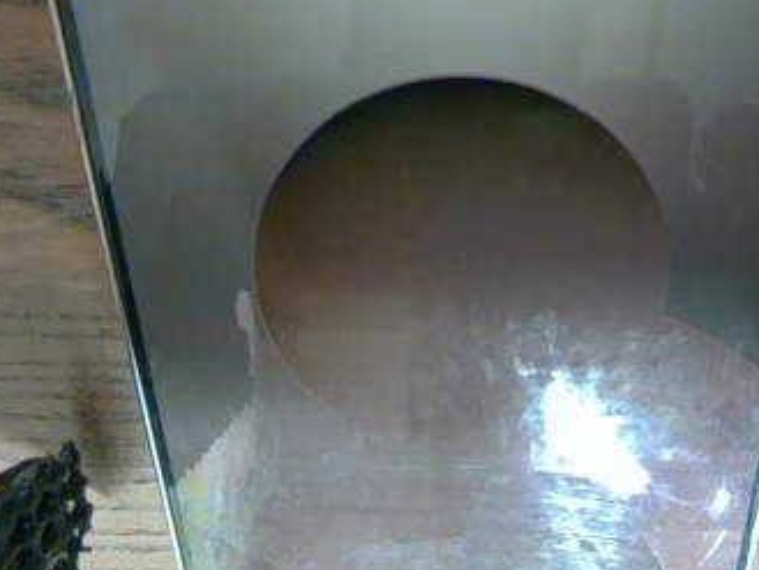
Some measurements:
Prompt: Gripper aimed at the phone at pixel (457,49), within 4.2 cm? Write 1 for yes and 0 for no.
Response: 0

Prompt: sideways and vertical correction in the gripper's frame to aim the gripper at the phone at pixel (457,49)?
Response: 0.1 cm left, 5.5 cm up

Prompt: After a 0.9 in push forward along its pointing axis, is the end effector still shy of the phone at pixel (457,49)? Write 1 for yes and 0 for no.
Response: 0

